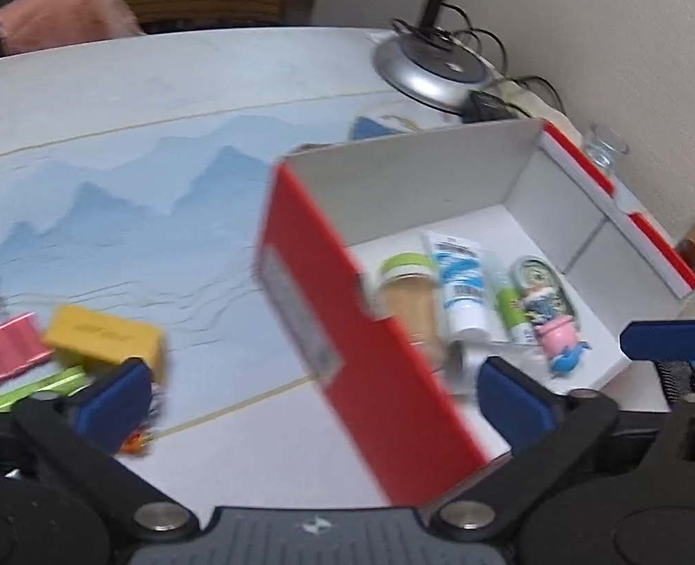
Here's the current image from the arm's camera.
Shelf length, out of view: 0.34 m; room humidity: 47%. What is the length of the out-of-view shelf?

The shelf is 0.34 m long.

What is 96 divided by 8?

96 divided by 8 is 12.

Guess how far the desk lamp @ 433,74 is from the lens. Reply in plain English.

From where the picture was taken, the desk lamp @ 433,74 is about 62.0 centimetres away.

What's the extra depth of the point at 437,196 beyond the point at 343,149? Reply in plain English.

With the point at 343,149 set to zero depth, the point at 437,196 sits at 11.1 centimetres.

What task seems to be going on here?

A gripper seems to be sorting or packing small items on a table into an open box.

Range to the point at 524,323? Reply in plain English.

The camera's distance to the point at 524,323 comes out to 41.0 centimetres.

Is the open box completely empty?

No, there are several items inside it.

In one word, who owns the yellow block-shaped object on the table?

Unknown.

